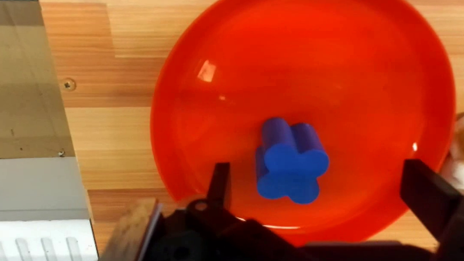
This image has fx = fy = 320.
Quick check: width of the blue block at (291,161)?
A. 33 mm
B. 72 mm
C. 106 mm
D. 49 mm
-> D.
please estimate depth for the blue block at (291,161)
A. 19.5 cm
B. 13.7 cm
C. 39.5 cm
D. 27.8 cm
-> A.
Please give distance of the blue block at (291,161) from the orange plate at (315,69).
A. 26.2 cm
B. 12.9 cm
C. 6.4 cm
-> C.
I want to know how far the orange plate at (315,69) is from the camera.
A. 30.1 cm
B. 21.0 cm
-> B.
